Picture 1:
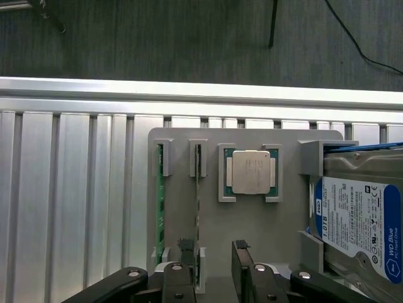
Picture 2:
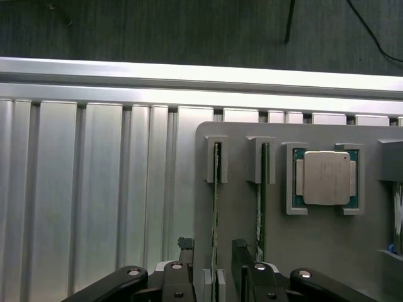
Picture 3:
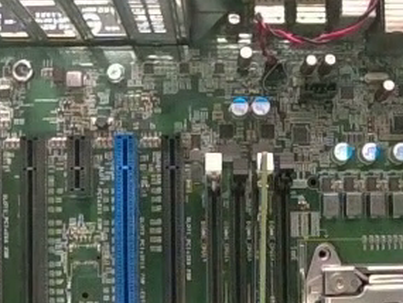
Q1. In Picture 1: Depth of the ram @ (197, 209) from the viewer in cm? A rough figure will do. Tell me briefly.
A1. Looks like 25 centimeters.

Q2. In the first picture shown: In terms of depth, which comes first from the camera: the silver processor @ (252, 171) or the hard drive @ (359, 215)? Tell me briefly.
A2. That's the hard drive.

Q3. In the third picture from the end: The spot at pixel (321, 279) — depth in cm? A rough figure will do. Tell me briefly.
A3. That's 9 centimeters.

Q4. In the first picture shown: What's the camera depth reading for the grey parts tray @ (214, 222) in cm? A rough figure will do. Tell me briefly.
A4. It's 26 centimeters away.

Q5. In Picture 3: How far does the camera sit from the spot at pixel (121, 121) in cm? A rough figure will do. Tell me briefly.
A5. Its depth is about 26 centimeters.

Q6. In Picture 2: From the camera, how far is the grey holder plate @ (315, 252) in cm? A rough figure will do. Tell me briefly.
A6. It's 21 centimeters away.

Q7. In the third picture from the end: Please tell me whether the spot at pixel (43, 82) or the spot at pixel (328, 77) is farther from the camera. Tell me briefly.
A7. The spot at pixel (328, 77) is the more distant one.

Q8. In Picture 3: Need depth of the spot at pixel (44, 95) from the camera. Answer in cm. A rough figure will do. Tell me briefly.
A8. It's roughly 26 centimeters from the lens.

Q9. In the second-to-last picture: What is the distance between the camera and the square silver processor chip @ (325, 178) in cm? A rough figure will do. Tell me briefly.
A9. The depth is 20 centimeters.

